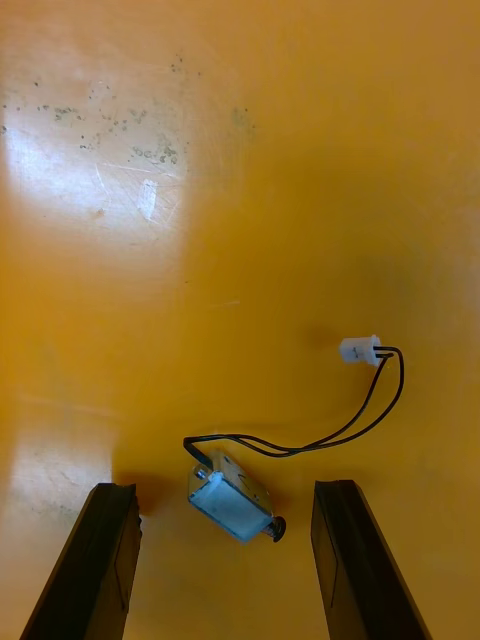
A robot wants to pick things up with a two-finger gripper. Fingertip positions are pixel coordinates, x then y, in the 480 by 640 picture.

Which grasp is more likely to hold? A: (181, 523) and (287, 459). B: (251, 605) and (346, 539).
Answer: A

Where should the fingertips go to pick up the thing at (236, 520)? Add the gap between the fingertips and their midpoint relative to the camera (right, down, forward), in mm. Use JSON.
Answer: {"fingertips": [[197, 535], [287, 454]], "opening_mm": 35, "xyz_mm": [3, 50, 105]}

